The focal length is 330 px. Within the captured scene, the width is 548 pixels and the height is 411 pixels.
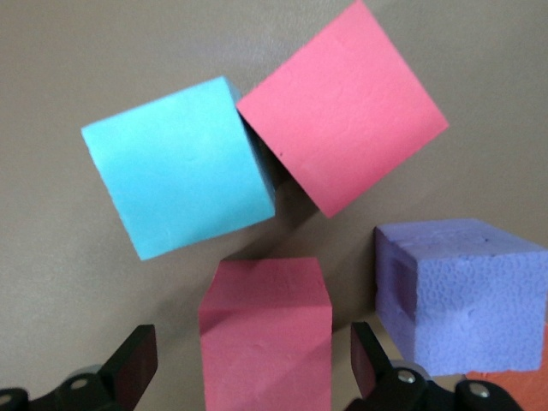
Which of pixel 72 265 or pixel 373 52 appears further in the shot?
pixel 72 265

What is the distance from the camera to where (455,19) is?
0.559 feet

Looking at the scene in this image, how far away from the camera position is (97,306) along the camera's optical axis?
204mm

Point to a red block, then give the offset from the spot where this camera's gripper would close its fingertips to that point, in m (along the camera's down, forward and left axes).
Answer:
(265, 330), offset (-0.007, -0.023, -0.006)

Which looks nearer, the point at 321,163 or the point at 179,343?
the point at 321,163

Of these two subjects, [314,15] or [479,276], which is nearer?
[479,276]

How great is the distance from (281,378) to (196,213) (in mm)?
81

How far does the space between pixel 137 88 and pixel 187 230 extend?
0.09 m

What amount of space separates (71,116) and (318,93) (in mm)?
140

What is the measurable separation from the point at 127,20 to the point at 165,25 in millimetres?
20

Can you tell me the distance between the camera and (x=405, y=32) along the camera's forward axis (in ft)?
0.56

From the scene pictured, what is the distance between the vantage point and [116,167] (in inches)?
5.14

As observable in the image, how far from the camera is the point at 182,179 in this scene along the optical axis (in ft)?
0.43

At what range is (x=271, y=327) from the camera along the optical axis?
14.1 centimetres

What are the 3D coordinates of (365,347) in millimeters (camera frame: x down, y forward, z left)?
(54, 126, -34)

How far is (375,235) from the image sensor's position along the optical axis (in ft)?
0.63

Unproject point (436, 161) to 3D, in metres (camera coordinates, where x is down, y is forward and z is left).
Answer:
(-0.026, 0.186, -0.090)

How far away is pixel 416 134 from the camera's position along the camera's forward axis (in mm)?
125
